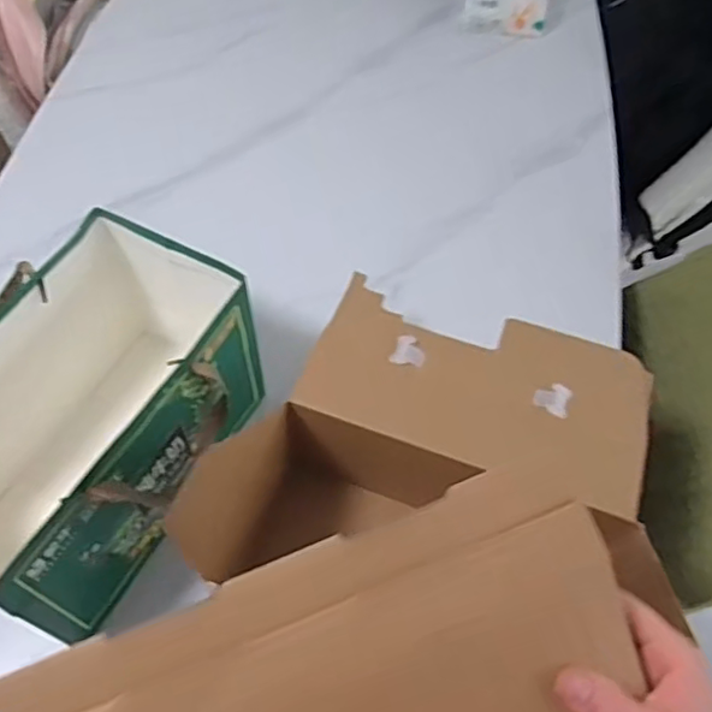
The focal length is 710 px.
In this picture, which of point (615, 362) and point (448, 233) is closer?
point (615, 362)

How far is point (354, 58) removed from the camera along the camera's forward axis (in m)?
1.039

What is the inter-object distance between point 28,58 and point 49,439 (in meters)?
0.629

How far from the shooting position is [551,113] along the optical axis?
977mm

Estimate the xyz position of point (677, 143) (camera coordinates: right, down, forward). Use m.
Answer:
(0.480, -0.318, 1.088)

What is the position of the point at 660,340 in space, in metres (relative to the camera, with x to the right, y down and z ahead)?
(0.377, -0.019, 0.898)

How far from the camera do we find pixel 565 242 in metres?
0.896

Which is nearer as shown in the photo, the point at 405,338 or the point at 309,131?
the point at 405,338

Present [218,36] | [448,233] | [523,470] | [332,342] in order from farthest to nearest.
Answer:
[218,36] → [448,233] → [332,342] → [523,470]

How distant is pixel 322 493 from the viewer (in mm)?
674

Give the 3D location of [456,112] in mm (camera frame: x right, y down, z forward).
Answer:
(139, -340, 997)

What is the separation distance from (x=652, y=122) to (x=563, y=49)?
0.568 ft

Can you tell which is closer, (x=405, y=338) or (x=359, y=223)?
(x=405, y=338)

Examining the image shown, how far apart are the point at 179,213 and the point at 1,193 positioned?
234 millimetres

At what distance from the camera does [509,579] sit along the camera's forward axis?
332 millimetres

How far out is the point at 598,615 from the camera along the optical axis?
0.333 m

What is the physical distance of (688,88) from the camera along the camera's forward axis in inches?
40.97

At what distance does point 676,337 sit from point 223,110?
0.677 m

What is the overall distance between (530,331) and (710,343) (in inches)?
12.25

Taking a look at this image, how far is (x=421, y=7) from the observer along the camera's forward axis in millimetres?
1085

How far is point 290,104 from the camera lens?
1012 mm

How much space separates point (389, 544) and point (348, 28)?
3.080 feet

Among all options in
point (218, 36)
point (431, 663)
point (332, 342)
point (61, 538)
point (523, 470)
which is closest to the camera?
point (431, 663)
